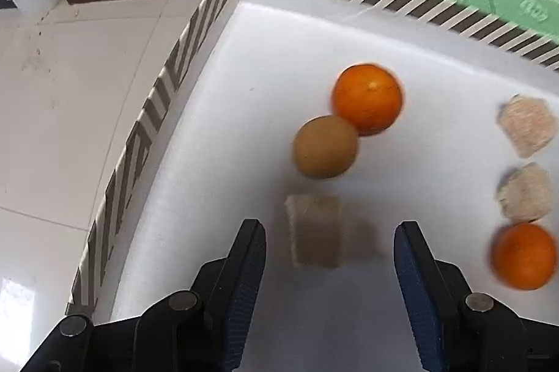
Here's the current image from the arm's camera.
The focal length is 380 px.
Operator: In the robot's view, is the beige block near [314, 239] narrower than 0.92 centimeters?
Robot: no
Operator: If the gripper fingers can only open to 1 centimeter, is the brown round fruit near [324, 146] too wide to fit between them?
Robot: yes
Operator: If the beige block near [314, 239] were slid to the brown round fruit near [324, 146], which way would it move in the image, down or up?
Robot: up
